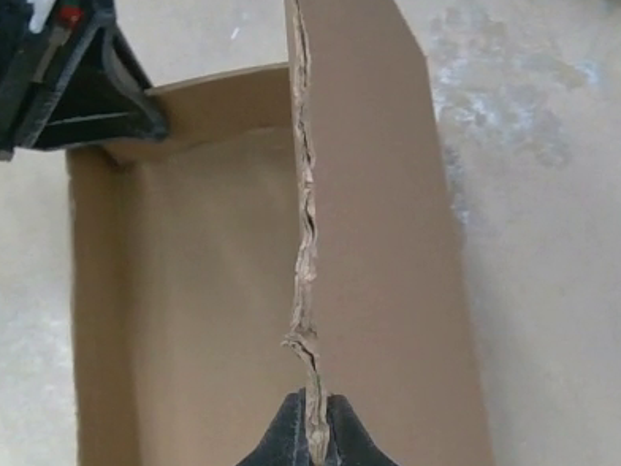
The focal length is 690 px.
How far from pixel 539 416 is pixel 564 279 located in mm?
79

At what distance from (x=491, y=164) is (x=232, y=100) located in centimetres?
15.9

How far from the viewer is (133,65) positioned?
1.188 ft

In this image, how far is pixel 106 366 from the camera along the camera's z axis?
1.261ft

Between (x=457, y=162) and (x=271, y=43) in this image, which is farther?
(x=271, y=43)

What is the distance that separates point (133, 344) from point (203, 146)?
12.6 cm

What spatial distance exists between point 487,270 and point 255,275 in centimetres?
13.5

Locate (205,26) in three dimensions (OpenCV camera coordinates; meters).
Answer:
(-0.070, -0.137, 0.466)

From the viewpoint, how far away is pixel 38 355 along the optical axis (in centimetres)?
41.8

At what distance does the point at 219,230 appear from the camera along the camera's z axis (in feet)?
1.361

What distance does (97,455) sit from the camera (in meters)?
0.364

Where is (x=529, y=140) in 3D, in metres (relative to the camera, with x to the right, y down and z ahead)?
(0.133, -0.056, 0.416)

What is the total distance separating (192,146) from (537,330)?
0.231 meters

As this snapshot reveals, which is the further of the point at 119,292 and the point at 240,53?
the point at 240,53

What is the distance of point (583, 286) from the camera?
0.389 meters

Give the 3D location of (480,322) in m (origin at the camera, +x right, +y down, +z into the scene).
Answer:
(0.098, 0.051, 0.390)

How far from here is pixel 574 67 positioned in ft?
1.396

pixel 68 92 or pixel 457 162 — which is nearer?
pixel 68 92

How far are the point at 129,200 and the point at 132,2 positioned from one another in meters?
0.147

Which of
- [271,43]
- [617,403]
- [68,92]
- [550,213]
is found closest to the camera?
[68,92]

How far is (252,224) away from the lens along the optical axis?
0.413m

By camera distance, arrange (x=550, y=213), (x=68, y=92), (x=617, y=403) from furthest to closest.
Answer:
1. (x=550, y=213)
2. (x=617, y=403)
3. (x=68, y=92)

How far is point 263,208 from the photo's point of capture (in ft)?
1.360
